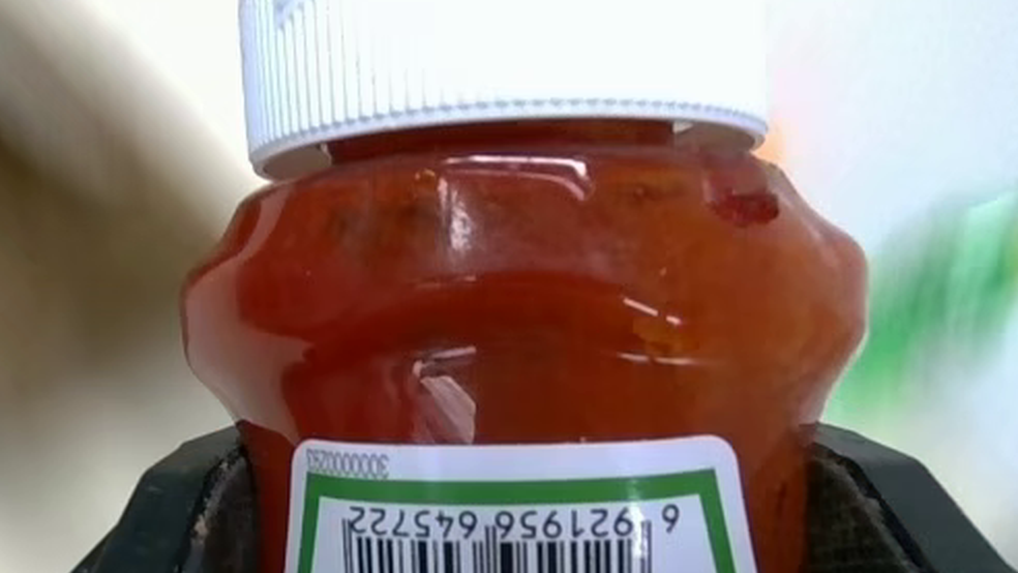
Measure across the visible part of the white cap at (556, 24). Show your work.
True span ≈ 4.7 cm
Opposite edges: (238, 24), (766, 24)
Apparent span = 766 − 238 = 528 px
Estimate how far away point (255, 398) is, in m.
0.074
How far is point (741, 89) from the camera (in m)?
0.070
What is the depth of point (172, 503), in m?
0.073
